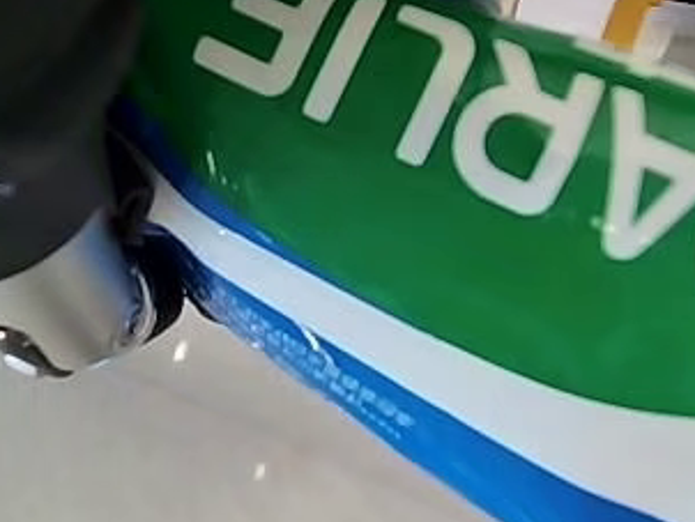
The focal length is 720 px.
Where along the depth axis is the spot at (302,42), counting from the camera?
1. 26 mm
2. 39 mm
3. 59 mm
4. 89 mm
4.

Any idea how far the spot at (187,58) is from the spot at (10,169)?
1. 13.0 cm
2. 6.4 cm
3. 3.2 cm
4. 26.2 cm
3.

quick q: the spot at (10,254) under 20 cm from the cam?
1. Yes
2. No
1.

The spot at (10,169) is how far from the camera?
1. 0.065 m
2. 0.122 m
1.

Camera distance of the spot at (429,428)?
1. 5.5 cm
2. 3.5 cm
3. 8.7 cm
3.

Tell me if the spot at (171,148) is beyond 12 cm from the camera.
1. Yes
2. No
2.

